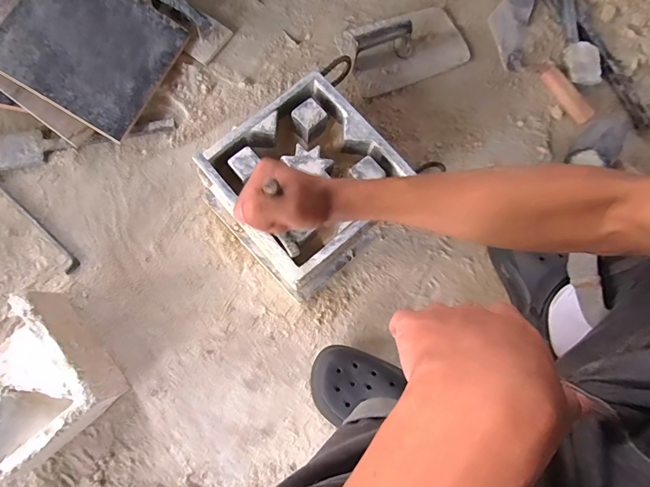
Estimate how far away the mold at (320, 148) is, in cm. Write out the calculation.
Edge pixels: (239, 124), (360, 251)
True size ~ 27.4 cm
Size in the image = sqrt((360 - 239)**2 + (251 - 124)**2) = 175 px
Focal length ~ 380 px
Distance from the camera = focal length * true size / size in the image = 380 * 27.4 / 175 = 59.5 cm
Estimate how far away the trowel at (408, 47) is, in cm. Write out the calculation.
Edge pixels: (351, 71), (463, 36)
True size ~ 21.1 cm
Size in the image = sqrt((463 - 351)**2 + (71 - 36)**2) = 117 px
Distance from the camera = focal length * true size / size in the image = 380 * 21.1 / 117 = 68.5 cm
